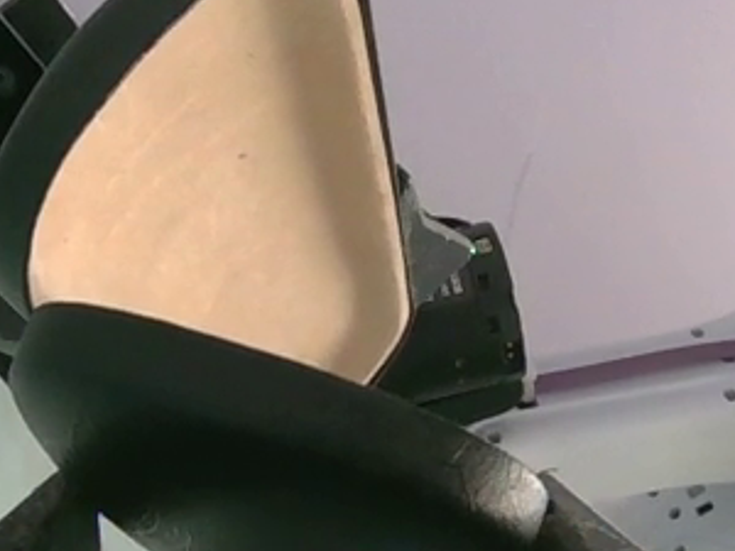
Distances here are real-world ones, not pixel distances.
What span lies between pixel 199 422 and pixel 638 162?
73.5cm

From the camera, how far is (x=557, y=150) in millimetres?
802

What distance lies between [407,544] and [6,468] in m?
0.426

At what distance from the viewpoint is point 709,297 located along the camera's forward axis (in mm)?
831

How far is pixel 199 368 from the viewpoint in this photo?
11.0 cm

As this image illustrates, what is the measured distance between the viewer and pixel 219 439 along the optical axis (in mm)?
109

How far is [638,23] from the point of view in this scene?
0.778 metres

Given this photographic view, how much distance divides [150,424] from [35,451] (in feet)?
1.483

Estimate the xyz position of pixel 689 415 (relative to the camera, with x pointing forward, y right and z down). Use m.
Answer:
(0.403, 0.122, 0.054)

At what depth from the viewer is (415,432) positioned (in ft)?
0.371

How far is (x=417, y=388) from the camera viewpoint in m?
0.359

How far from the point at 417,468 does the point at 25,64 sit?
0.752ft

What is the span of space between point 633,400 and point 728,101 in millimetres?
453

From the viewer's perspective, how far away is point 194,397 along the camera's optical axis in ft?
0.357

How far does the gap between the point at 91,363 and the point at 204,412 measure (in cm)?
1.4

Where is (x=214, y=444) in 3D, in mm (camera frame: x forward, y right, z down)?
(110, -16, 18)

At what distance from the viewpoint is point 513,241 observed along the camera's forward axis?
81.6cm

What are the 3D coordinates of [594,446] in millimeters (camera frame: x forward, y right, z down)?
(403, 86, 66)
